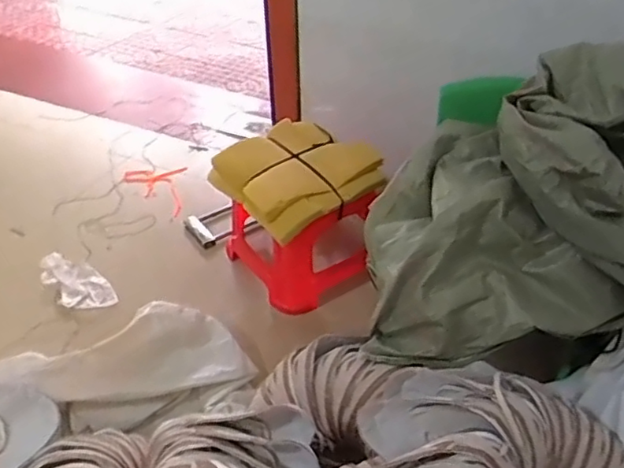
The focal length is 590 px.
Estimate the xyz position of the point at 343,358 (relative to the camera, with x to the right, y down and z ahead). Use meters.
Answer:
(0.057, 0.221, 1.041)

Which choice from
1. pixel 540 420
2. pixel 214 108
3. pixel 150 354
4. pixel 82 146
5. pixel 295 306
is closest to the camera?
pixel 540 420

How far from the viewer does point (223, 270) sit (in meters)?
1.428

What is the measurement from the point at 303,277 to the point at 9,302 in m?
0.635

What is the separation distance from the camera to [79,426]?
3.585 ft

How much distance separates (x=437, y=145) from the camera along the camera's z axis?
41.58 inches

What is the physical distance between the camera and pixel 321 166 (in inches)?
50.05

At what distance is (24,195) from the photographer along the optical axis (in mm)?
1645

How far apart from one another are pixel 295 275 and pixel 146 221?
0.511 metres

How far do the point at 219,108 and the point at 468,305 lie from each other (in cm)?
138.9

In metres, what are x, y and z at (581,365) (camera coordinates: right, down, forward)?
(0.520, 0.254, 1.091)

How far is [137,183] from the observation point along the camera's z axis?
170.3 cm

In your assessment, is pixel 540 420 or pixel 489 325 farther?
pixel 489 325

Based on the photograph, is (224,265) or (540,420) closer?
(540,420)

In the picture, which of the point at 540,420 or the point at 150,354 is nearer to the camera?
the point at 540,420

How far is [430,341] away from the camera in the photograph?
98.4cm

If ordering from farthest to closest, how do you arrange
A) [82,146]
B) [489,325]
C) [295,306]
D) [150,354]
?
[82,146] → [295,306] → [150,354] → [489,325]

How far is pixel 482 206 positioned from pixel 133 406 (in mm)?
720

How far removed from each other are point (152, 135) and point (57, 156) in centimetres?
26.2

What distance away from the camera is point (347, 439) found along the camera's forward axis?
1013 millimetres

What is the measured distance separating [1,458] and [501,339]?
2.500 feet

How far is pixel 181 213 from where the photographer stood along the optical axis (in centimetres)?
163.3

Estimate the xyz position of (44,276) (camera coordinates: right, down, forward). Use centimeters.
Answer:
(-60.0, 9.6, 141.6)
